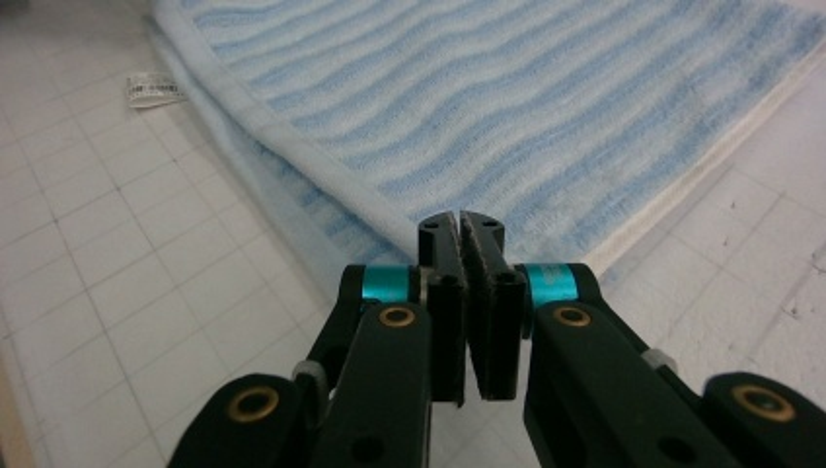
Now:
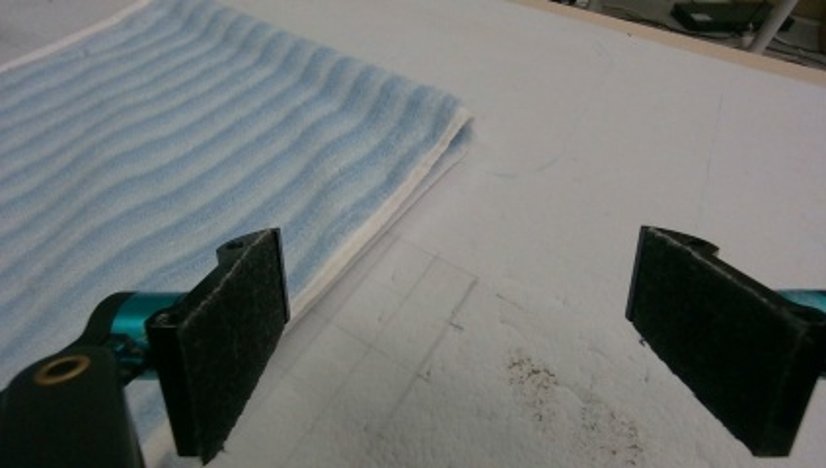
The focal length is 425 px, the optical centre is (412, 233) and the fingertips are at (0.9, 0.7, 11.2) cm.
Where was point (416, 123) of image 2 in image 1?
[774, 35]
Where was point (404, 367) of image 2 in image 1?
[765, 297]
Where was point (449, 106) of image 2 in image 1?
[818, 21]
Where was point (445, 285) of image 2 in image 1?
[799, 225]
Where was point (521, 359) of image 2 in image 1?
out of view
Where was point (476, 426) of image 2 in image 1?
out of view
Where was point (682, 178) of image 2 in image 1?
out of view
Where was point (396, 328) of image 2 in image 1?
[748, 256]
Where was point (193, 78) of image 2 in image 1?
out of view
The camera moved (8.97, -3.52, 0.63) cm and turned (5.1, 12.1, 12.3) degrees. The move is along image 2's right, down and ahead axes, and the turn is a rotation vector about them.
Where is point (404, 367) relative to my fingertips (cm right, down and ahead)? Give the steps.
Match in image 1: (765, 297)
Lens distortion: small
Corrected for the turn = (765, 297) rotated by (-5.1, -12.1, -12.3) degrees = (645, 266)
Parallax in x = 645 − 404 = 241 px
Pixels from centre = 645 − 412 = 233 px
Depth = (focal length × move right − pixels from centre × move ahead) / parallax = (425 × 8.97 − 233 × 0.63) / 241 = (3812.25 − 146.79) / 241 = 3665.46 / 241 = 15.2 cm
Right of the camera = (x − centre x) × depth / focal length = (404 − 412) × 15.2 / 425 = -0.3 cm
Down from the camera = (y − centre y) × depth / focal length = (367 − 233) × 15.2 / 425 = 4.8 cm
Offset = (right, down, depth) − fingertips = (-0.3, 4.8, 15.2) − (0.9, 0.7, 11.2) = (-1.2, 4.1, 4.0) cm
Between the fingers? no
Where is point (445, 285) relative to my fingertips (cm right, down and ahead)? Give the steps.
Match in image 1: (799, 225)
Lens distortion: small
Corrected for the turn = (799, 225) rotated by (-5.1, -12.1, -12.3) degrees = (654, 200)
Parallax in x = 654 − 445 = 209 px
Pixels from centre = 654 − 412 = 242 px
Depth = (focal length × move right − pixels from centre × move ahead) / parallax = (425 × 8.97 − 242 × 0.63) / 209 = (3812.25 − 152.46) / 209 = 3659.79 / 209 = 17.5 cm
Right of the camera = (x − centre x) × depth / focal length = (445 − 412) × 17.5 / 425 = 1.4 cm
Down from the camera = (y − centre y) × depth / focal length = (285 − 233) × 17.5 / 425 = 2.1 cm
Offset = (right, down, depth) − fingertips = (1.4, 2.1, 17.5) − (0.9, 0.7, 11.2) = (0.5, 1.4, 6.3) cm
Between the fingers? no
